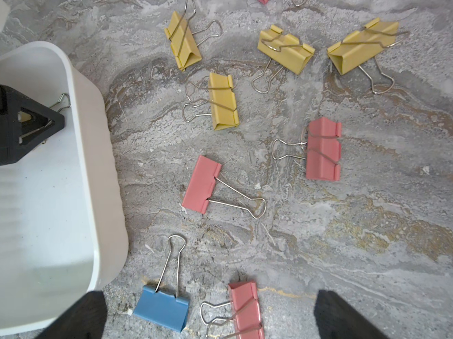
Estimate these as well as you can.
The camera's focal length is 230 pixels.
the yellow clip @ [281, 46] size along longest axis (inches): 2.1
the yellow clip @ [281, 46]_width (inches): 1.2
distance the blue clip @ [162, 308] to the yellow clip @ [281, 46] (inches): 10.1
